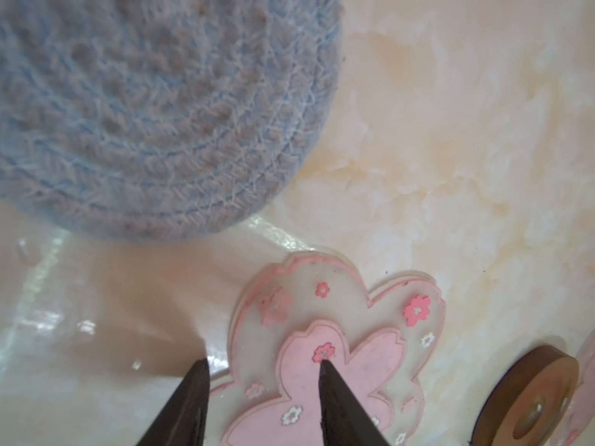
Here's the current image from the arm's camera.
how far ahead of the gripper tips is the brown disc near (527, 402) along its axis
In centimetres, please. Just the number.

5.5

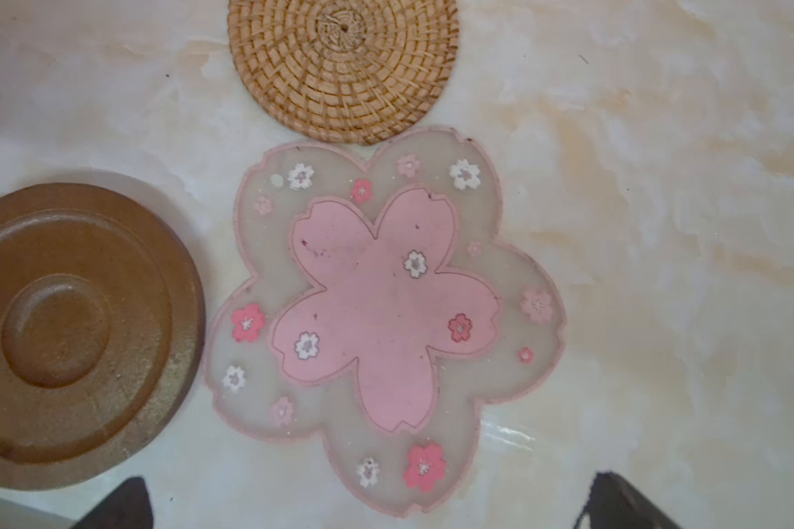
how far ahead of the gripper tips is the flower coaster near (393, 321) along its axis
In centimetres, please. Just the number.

10.3

